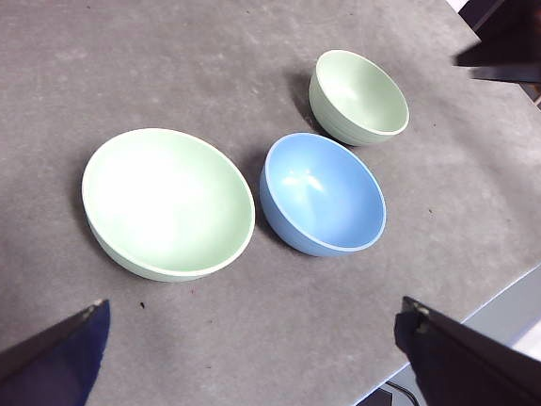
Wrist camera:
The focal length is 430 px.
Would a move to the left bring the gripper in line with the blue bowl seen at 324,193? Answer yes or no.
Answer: No
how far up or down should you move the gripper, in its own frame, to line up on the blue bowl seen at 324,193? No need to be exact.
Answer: Down by 60 mm
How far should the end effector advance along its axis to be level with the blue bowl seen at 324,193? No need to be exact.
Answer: Approx. 345 mm
